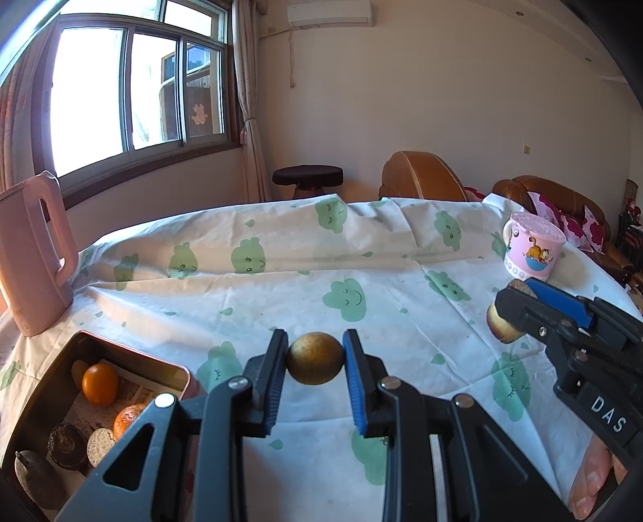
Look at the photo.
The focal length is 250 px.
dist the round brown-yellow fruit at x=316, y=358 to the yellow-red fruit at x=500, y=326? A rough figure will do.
Approximately 4 inches
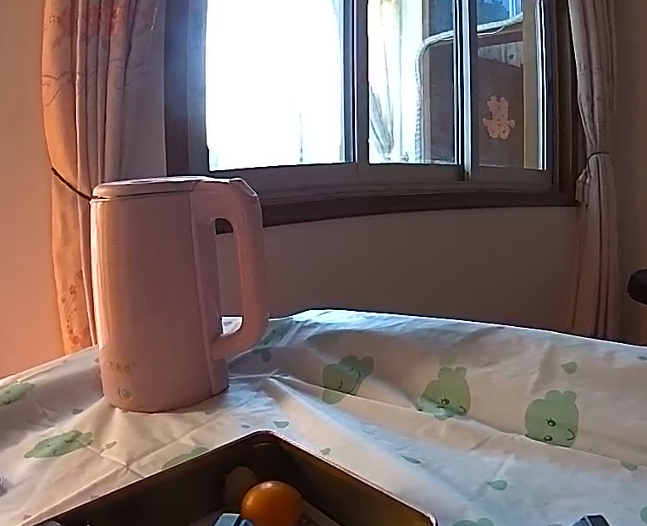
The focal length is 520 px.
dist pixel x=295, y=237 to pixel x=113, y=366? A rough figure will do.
Approximately 38 inches
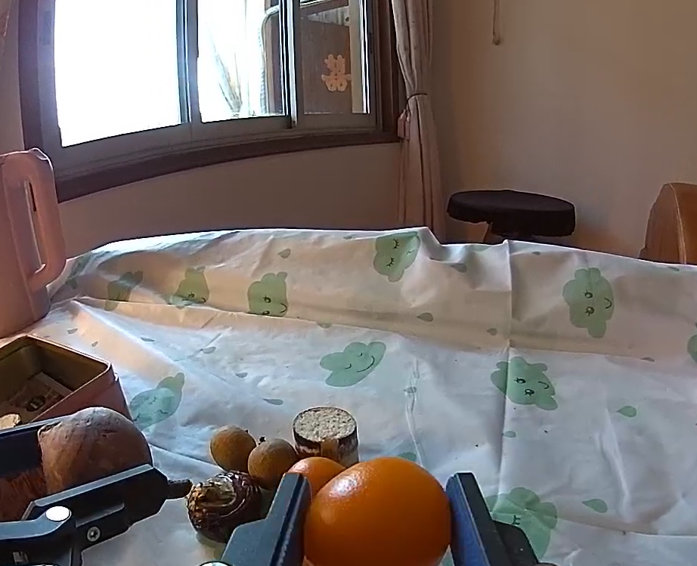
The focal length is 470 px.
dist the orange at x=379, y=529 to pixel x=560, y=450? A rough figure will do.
Approximately 7 inches
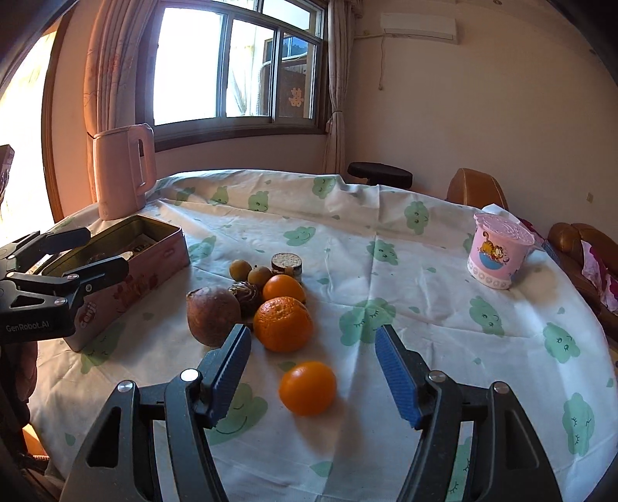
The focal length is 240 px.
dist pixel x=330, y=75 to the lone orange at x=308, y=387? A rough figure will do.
Approximately 97 inches
